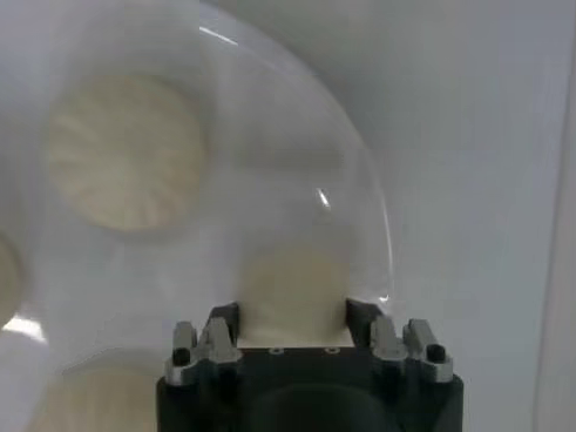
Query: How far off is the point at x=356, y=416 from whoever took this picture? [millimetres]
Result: 125 millimetres or so.
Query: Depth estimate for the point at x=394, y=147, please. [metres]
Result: About 0.271 metres from the camera.
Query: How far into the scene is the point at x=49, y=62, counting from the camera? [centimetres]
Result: It's roughly 18.9 centimetres from the lens.
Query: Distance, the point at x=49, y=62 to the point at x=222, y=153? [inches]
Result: Just about 3.8 inches.
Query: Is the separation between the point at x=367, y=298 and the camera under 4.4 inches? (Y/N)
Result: N
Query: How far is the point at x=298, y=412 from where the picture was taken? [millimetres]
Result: The point at x=298, y=412 sits about 125 millimetres away.
